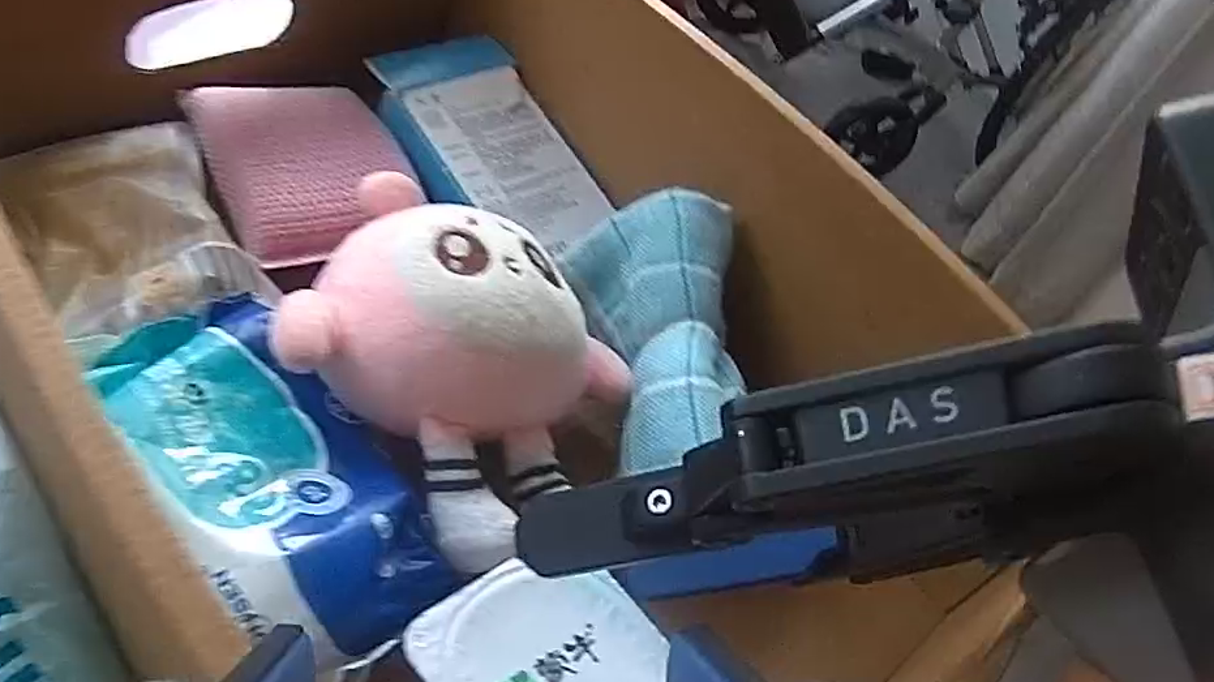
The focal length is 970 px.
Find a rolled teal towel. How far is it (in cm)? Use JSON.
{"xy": [665, 287], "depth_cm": 35.6}
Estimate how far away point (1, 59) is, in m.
0.317
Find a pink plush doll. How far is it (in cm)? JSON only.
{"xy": [457, 313], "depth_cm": 29.1}
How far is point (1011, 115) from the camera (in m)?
1.346
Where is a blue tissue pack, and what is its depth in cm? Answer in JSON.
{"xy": [248, 470], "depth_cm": 26.8}
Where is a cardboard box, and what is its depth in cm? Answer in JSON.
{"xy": [743, 157], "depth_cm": 37.1}
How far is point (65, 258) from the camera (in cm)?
31.6
